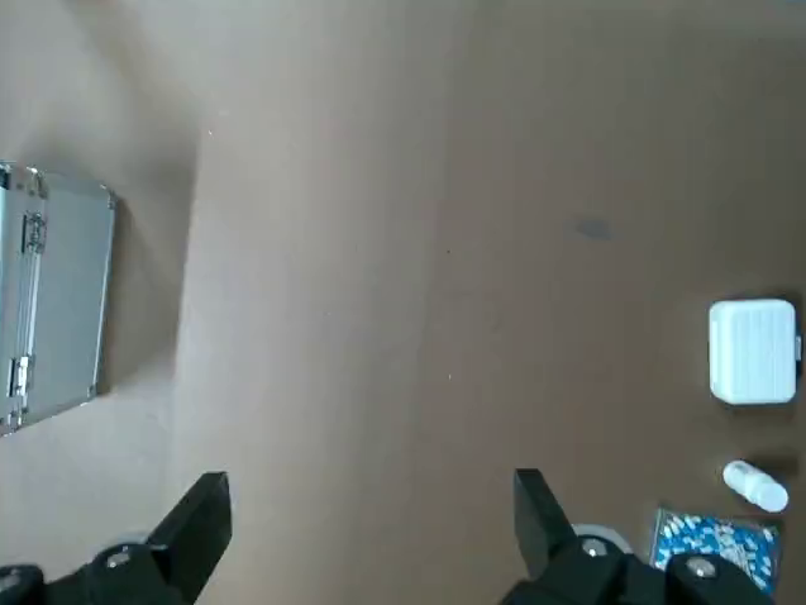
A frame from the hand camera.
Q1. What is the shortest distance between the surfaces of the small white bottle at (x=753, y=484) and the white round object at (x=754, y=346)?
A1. roughly 7 centimeters

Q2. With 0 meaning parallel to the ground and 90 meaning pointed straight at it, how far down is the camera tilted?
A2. roughly 86°

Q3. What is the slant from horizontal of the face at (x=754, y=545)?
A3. roughly 4°

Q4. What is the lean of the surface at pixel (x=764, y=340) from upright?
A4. roughly 88°

